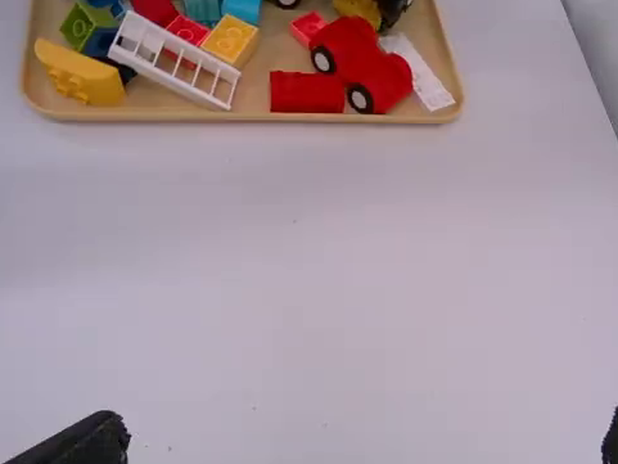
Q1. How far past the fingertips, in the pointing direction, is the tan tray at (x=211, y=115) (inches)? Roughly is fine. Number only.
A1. 14

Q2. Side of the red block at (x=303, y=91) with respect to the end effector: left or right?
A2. left

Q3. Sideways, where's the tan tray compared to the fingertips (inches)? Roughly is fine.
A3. 5 left

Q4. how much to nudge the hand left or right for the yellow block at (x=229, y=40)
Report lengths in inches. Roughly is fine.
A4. 5 left

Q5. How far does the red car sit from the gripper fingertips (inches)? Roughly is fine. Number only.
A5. 16

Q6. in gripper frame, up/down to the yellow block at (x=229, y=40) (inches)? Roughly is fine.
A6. 2 up

